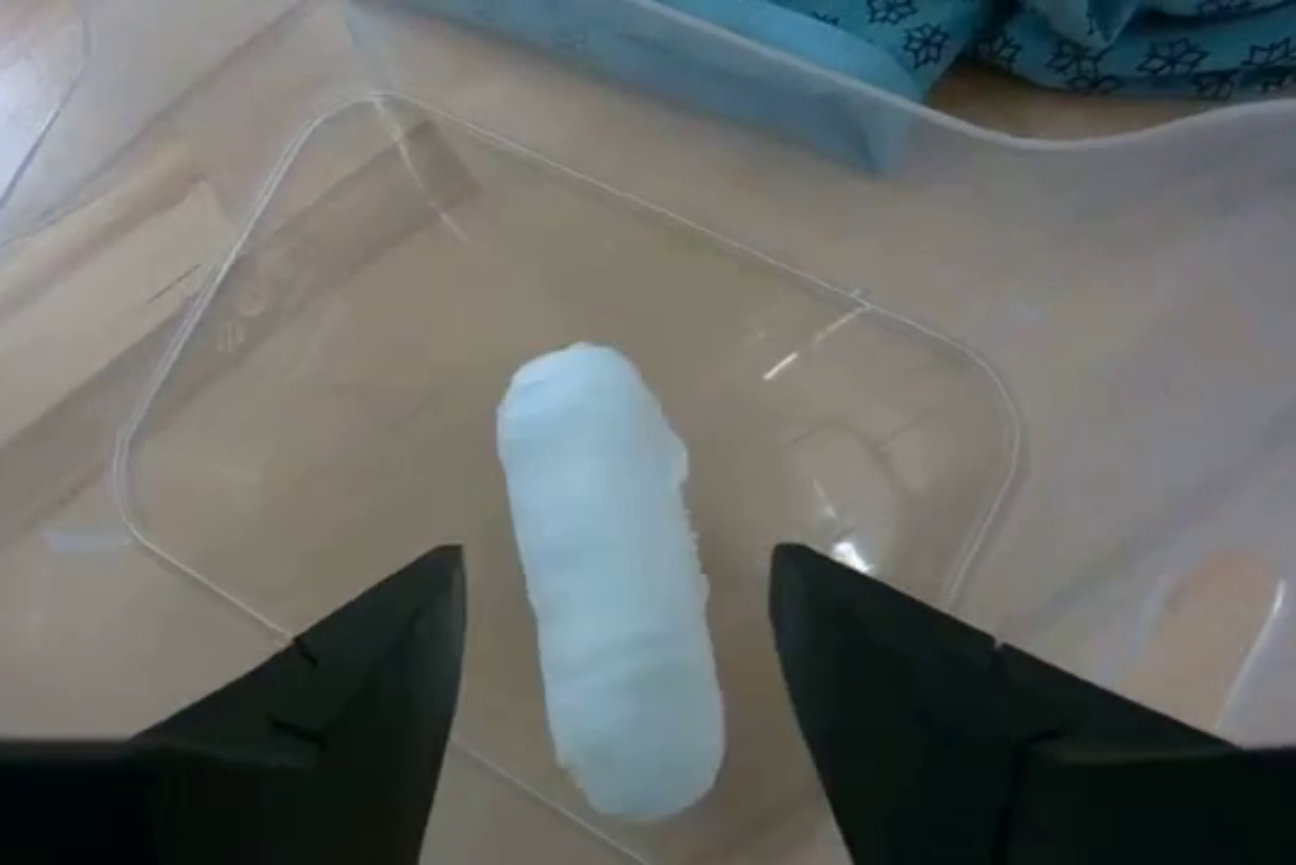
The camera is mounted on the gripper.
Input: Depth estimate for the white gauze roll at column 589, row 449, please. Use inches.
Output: Around 5.4 in
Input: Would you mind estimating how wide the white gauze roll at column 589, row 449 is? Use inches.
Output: Around 1.2 in
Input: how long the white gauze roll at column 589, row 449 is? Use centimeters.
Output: Around 8.3 cm
